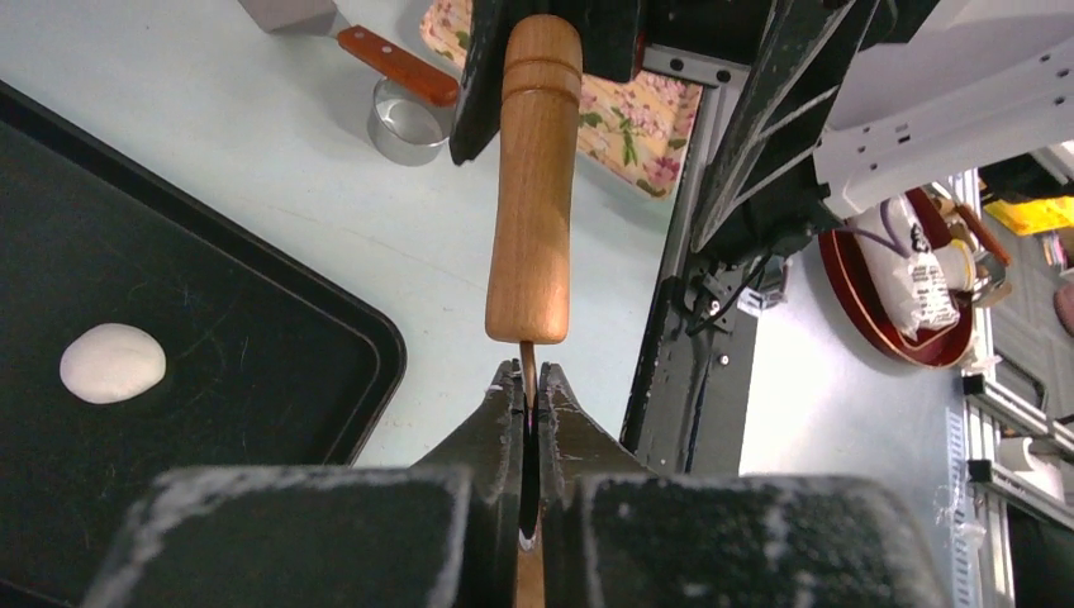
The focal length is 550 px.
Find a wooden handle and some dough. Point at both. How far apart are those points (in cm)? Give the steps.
Wooden handle: at (527, 307), depth ≈ 17.5 cm
Dough: at (113, 364), depth ≈ 30.2 cm
Gap in the image plane ≈ 23.7 cm
Depth gap = 30.2 − 17.5 = 12.7 cm
Distance = √(gap in the image plane² + depth gap²) = √(23.7² + 12.7²) = 26.9 cm
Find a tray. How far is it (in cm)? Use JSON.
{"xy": [124, 253], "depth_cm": 34.9}
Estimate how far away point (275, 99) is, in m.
0.42
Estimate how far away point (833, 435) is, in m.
0.60
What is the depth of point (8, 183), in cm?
33.3
